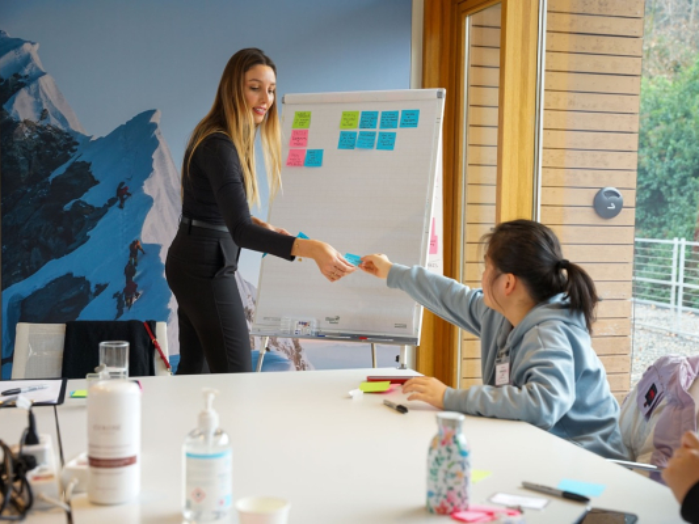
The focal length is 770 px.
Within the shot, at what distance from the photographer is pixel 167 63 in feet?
13.7

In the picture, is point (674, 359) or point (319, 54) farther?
point (319, 54)

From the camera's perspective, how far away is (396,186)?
3404 millimetres

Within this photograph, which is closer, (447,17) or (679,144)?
(679,144)

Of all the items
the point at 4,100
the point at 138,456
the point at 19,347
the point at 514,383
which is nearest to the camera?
the point at 138,456

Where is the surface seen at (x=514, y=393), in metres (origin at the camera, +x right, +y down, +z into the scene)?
(0.38, 0.31, 1.79)

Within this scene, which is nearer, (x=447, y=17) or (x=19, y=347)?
(x=19, y=347)

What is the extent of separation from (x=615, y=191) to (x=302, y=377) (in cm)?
169

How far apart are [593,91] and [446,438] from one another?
8.34 ft

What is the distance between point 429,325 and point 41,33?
2658 millimetres

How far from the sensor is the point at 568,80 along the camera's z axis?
3519 millimetres

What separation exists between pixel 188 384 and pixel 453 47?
9.68ft

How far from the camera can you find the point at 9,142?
398cm

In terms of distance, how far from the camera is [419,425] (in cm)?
177

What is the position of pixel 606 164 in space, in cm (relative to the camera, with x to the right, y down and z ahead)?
(109, -42, 327)

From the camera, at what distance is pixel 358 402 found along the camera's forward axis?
199 cm

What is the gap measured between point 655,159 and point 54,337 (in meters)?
2.33

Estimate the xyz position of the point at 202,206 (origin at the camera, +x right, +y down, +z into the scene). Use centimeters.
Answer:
(-54, -21, 287)

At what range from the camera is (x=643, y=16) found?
305cm

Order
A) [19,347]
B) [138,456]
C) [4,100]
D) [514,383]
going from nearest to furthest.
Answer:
[138,456]
[514,383]
[19,347]
[4,100]

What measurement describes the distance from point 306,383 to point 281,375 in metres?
0.14

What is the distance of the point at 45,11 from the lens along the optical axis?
3988 mm

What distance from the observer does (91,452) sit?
1224 mm
